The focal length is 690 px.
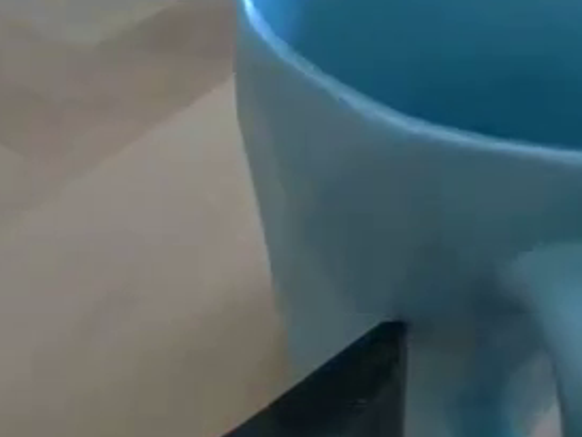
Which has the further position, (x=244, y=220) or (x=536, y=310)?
(x=244, y=220)

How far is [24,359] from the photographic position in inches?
6.95

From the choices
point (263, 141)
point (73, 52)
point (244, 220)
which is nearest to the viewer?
point (263, 141)

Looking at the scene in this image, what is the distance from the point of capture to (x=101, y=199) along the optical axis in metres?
0.21

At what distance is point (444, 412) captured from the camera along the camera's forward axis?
11.5 cm

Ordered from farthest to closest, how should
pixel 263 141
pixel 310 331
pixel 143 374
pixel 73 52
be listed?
pixel 73 52
pixel 143 374
pixel 310 331
pixel 263 141

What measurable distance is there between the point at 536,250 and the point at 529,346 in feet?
0.07

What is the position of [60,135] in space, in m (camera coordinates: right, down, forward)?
(-0.069, -0.026, 0.234)

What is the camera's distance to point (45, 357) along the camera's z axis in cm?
17.7

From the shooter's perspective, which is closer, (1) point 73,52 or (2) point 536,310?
(2) point 536,310

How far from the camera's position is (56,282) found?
19.3 cm

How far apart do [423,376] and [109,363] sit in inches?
3.57

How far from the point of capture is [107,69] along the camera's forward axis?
26.0cm

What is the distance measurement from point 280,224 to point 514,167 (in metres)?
0.05

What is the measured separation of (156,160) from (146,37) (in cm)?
7.1

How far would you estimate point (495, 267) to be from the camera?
0.09 m

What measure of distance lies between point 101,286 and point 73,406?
34mm

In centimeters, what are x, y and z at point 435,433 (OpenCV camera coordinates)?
(2.7, 4.1, 12.7)

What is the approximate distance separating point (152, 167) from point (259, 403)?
3.50 inches

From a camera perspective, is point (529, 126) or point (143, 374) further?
point (143, 374)

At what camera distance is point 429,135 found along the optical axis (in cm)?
7.4

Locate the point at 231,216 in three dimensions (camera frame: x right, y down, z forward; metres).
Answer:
(-0.016, -0.001, 0.210)

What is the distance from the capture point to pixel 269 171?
10.3 centimetres
